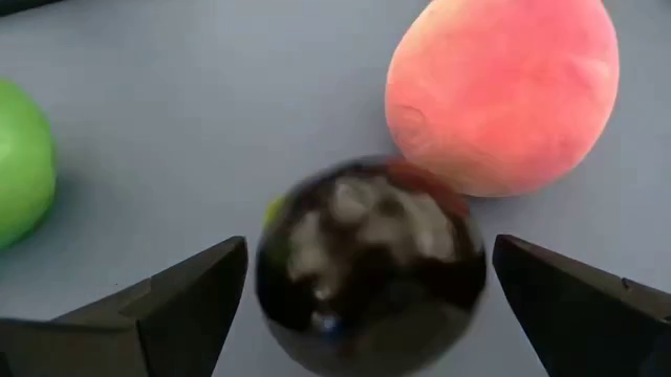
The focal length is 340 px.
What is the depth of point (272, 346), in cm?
12.3
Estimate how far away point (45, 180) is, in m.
0.13
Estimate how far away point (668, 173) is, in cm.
14.5
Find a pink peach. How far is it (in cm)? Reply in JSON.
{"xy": [503, 89], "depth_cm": 9.7}
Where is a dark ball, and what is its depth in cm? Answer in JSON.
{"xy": [369, 261], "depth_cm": 7.9}
